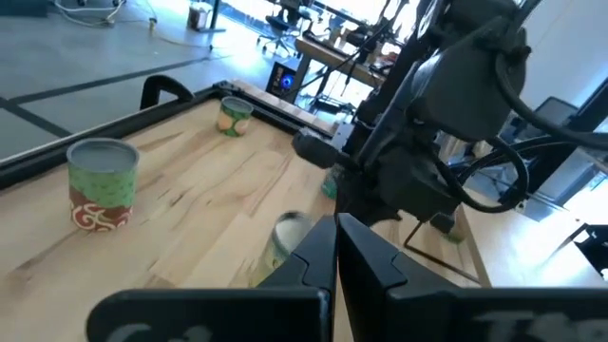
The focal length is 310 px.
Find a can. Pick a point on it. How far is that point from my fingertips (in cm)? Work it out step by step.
Where the fingertips would meet: at (335, 228), depth ≈ 11.0 cm
Can: at (102, 157), depth ≈ 32.8 cm
Forward = object depth − fingertip depth = 32.8 − 11.0 = 21.8 cm
Right of the fingertips ≈ -23.0 cm
Down from the fingertips ≈ -3.7 cm
Total distance = √(forward² + right² + down²) = √(21.8² + (-23.0)² + (-3.7)²) = 31.9 cm
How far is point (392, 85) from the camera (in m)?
0.599
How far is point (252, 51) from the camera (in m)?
4.665
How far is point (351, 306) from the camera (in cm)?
8.5
